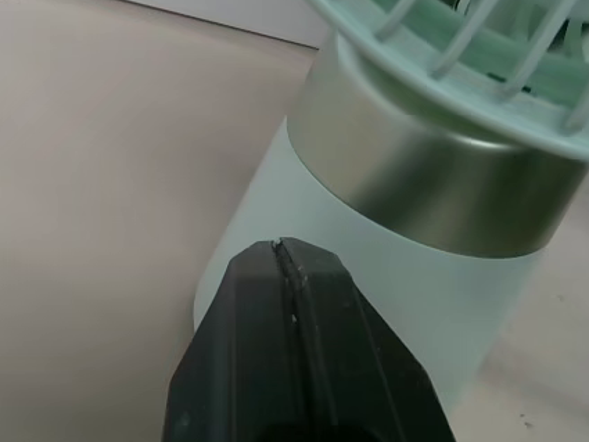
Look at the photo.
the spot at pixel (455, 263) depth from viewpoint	111 millimetres
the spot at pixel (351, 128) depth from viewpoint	103 millimetres
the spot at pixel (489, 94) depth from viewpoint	77 millimetres
